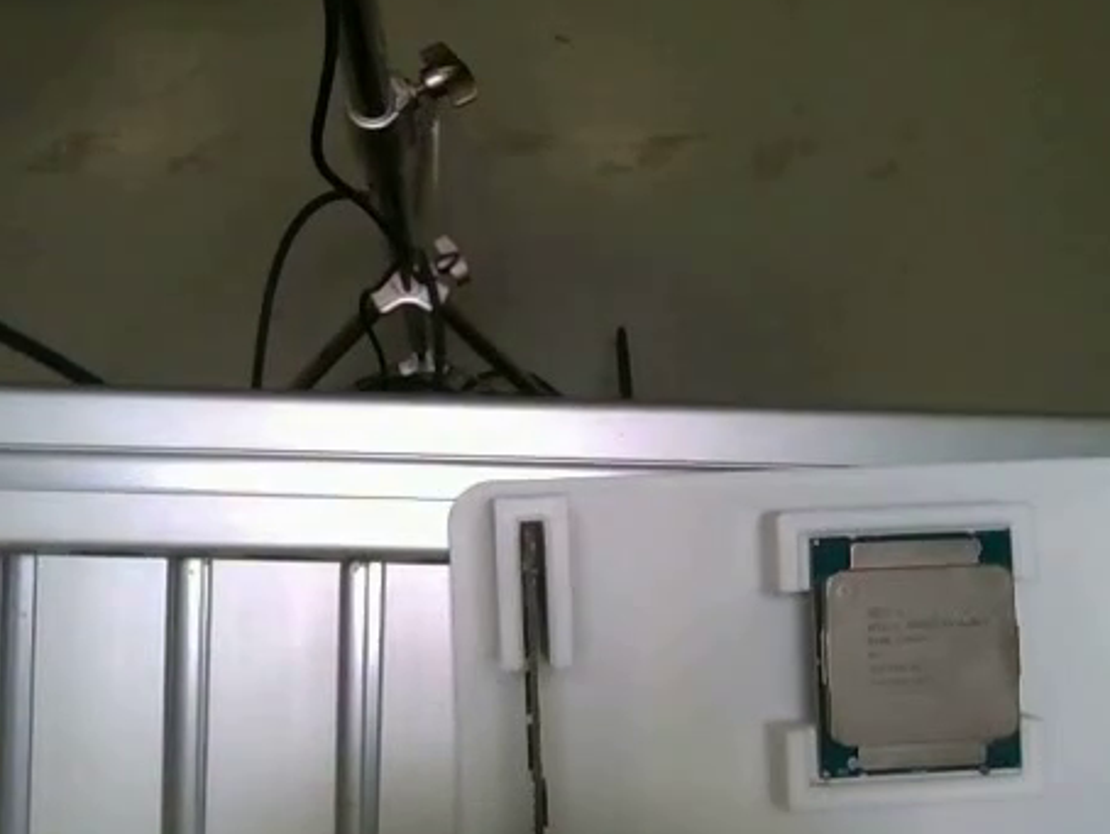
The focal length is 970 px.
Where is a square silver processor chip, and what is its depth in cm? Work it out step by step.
Pixel: (918, 637)
Edge pixels: (920, 568), (920, 769)
Apparent size = 769 − 568 = 201 px
Actual size ≈ 4.4 cm
Distance from the camera = focal length × actual size ÷ apparent size = 970 × 4.4 ÷ 201 = 21.2 cm
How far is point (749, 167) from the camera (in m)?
1.12
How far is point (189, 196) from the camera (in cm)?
108.9
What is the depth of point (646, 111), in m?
1.12
